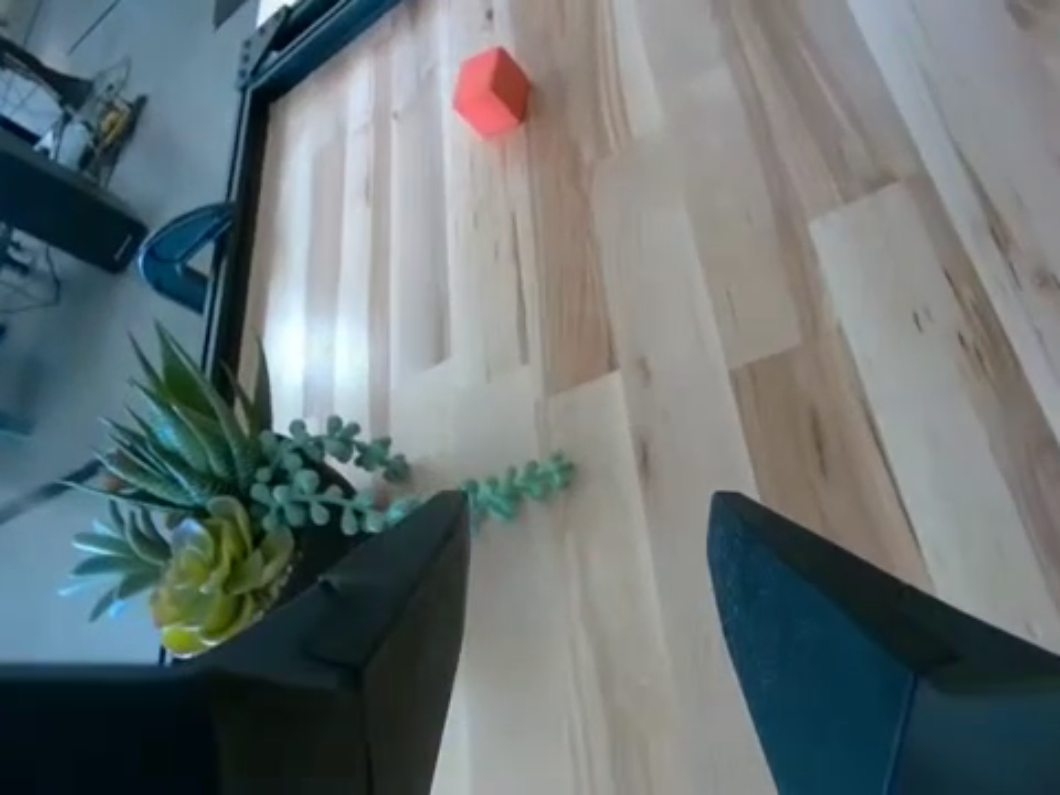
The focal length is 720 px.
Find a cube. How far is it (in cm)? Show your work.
Location: (493, 85)
Edge pixels: (464, 63), (522, 121)
Size in the image = sqrt((522 - 464)**2 + (121 - 63)**2) = 82 px
Physical size ~ 4.7 cm
Distance from the camera = focal length * physical size / size in the image = 720 * 4.7 / 82 = 41.3 cm
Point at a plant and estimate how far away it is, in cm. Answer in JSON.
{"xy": [244, 484], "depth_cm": 30.4}
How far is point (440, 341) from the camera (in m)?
0.378
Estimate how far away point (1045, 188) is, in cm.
23.1
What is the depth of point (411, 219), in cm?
43.1
